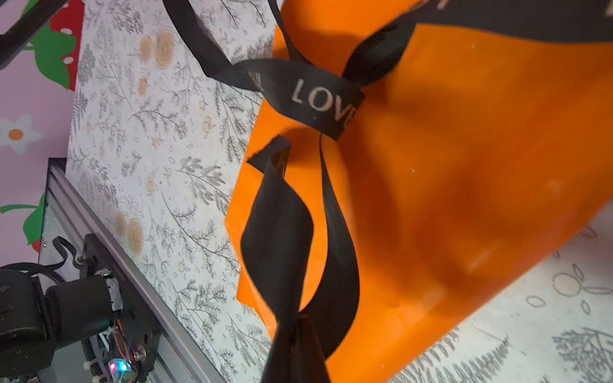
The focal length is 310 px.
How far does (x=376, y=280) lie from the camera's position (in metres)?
0.145

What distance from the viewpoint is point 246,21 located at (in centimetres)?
23.5

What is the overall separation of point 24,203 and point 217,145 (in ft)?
1.657

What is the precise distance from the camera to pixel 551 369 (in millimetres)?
144

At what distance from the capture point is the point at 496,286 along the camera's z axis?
11.8 centimetres

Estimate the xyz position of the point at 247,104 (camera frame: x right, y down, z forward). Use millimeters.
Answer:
(-48, -65, 240)

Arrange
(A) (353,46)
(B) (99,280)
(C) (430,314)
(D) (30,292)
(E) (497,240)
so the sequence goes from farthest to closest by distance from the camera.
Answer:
(B) (99,280) → (D) (30,292) → (A) (353,46) → (C) (430,314) → (E) (497,240)

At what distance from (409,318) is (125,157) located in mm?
364

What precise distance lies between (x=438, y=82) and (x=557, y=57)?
0.040 metres

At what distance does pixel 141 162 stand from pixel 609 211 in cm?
37.9

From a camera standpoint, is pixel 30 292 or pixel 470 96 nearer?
pixel 470 96

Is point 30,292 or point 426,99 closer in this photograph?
point 426,99

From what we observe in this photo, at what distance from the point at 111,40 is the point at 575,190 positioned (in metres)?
0.474

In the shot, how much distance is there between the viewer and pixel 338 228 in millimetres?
144

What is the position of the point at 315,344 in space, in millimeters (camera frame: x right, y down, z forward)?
(2, 37, 85)

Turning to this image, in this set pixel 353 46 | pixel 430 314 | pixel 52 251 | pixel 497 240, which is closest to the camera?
pixel 497 240

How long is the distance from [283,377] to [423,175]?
3.65 inches

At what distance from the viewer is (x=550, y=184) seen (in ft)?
0.329

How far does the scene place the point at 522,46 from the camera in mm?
106

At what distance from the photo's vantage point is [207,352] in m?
0.289

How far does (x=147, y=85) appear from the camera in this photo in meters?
0.330

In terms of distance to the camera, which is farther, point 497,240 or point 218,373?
point 218,373

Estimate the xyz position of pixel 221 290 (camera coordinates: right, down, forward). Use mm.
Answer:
(-74, 78, 274)
